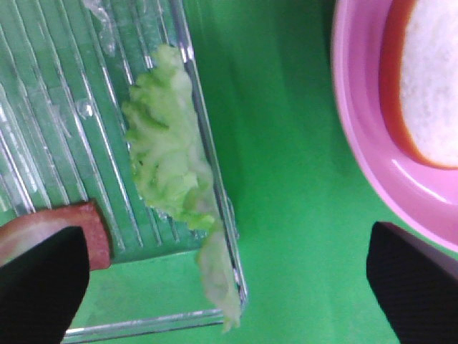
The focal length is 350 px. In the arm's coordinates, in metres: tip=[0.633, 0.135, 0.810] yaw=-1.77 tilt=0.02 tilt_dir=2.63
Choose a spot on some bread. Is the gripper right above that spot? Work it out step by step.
Bread: pixel (418, 56)
Spot straight below the gripper: (226, 162)
Error right in the image ≈ 0.078 m
Error up in the image ≈ 0.060 m
Image right, in the arm's axes = (cos(yaw), sin(yaw)) = (cos(-1.77), sin(-1.77)) = (-0.198, -0.980)
Image up, in the arm's axes = (-sin(yaw), cos(yaw)) = (0.980, -0.198)
Move = error right × image right + error up × image up = 0.078 × (-0.198, -0.980) + 0.060 × (0.980, -0.198) = (0.043, -0.088) m
Goal = tip + move = (0.633, 0.135) + (0.043, -0.088) = (0.676, 0.047) m
Distance to move = √(0.043² + (-0.088)²) = 0.098 m
Lined up (within 0.02 m)? 0.098 ≥ 0.02, so no
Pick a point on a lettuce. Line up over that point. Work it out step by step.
Lettuce: pixel (172, 175)
Spot straight below the gripper: (226, 162)
Error right in the image ≈ -0.029 m
Error up in the image ≈ -0.005 m
Image right, in the arm's axes = (cos(yaw), sin(yaw)) = (cos(-1.77), sin(-1.77)) = (-0.198, -0.980)
Image up, in the arm's axes = (-sin(yaw), cos(yaw)) = (0.980, -0.198)
Move = error right × image right + error up × image up = -0.029 × (-0.198, -0.980) + (-0.005) × (0.980, -0.198) = (0.001, 0.029) m
Goal = tip + move = (0.633, 0.135) + (0.001, 0.029) = (0.634, 0.164) m
Distance to move = √(0.001² + 0.029²) = 0.029 m
Lined up before moving (within 0.02 m)? 0.029 ≥ 0.02, so no
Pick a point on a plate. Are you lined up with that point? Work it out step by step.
Plate: pixel (420, 193)
Spot straight below the gripper: (226, 162)
Error right in the image ≈ 0.096 m
Error up in the image ≈ -0.006 m
Image right, in the arm's axes = (cos(yaw), sin(yaw)) = (cos(-1.77), sin(-1.77)) = (-0.198, -0.980)
Image up, in the arm's axes = (-sin(yaw), cos(yaw)) = (0.980, -0.198)
Move = error right × image right + error up × image up = 0.096 × (-0.198, -0.980) + (-0.006) × (0.980, -0.198) = (-0.025, -0.093) m
Goal = tip + move = (0.633, 0.135) + (-0.025, -0.093) = (0.608, 0.042) m
Distance to move = √((-0.025)² + (-0.093)²) = 0.096 m
Lined up (within 0.02 m)? 0.096 ≥ 0.02, so no
